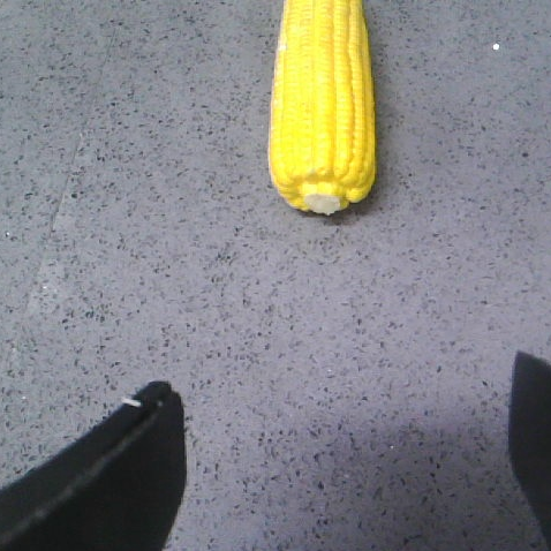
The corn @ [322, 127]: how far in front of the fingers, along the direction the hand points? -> 16.2 centimeters
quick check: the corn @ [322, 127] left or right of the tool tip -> Left
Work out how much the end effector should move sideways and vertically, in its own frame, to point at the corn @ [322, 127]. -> Left: 1.2 centimeters; up: 3.9 centimeters
